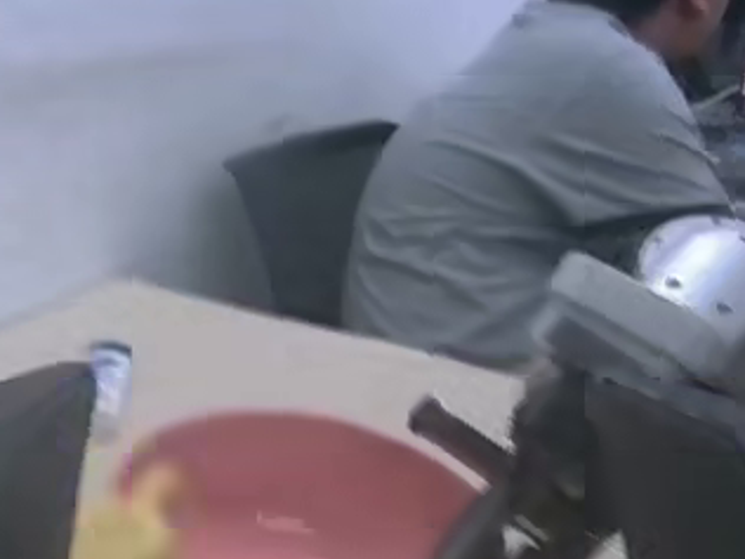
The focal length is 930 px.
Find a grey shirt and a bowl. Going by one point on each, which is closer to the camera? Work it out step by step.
Grey shirt: at (562, 137), depth ≈ 97.9 cm
Bowl: at (312, 517), depth ≈ 36.3 cm
Comparison: 36.3 < 97.9
Answer: bowl
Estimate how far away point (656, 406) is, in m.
0.087
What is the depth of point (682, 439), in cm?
8.1
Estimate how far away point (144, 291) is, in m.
1.005
